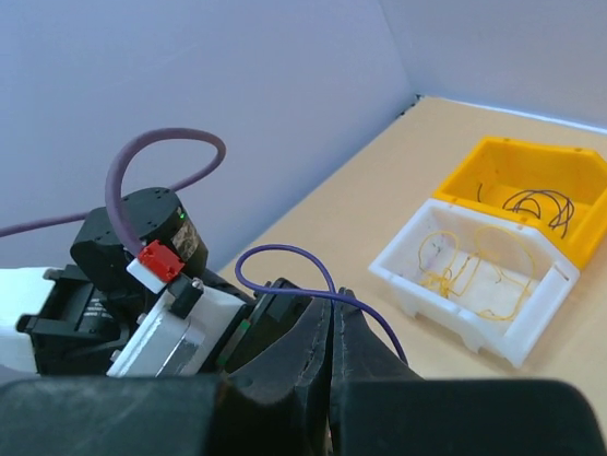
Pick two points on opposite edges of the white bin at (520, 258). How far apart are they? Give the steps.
True size: about 18.6 cm
Edge pixels: (404, 226), (548, 323)
Apparent size = sqrt((548 - 404)^2 + (323 - 226)^2) = 174 px
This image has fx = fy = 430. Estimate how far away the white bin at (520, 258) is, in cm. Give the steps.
Distance from the camera = focal length * true size / apparent size = 430 * 18.6 / 174 = 46.0 cm
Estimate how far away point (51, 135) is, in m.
0.596
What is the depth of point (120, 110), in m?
0.629
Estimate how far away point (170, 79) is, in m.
0.648
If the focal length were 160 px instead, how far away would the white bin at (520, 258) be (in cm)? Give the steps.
Distance from the camera = focal length * true size / apparent size = 160 * 18.6 / 174 = 17.1 cm
